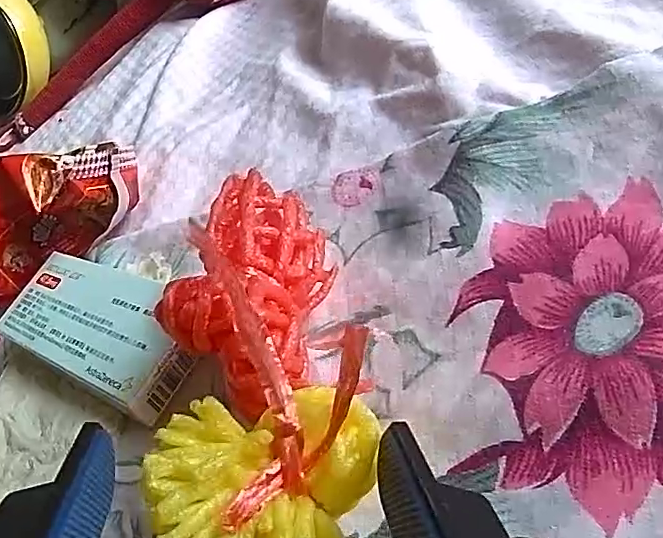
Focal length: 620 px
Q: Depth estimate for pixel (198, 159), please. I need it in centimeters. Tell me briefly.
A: It's 29.4 centimeters away.
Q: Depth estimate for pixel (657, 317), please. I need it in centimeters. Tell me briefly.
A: It's 13.8 centimeters away.
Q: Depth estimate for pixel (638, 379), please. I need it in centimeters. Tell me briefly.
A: It's 13.2 centimeters away.
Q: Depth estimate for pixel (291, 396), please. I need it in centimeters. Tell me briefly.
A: It's 14.4 centimeters away.
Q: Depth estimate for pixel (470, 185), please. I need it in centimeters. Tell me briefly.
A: It's 19.8 centimeters away.
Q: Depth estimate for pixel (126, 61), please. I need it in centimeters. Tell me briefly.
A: It's 44.2 centimeters away.
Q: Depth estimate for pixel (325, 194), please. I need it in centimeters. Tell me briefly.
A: About 23.1 centimeters.
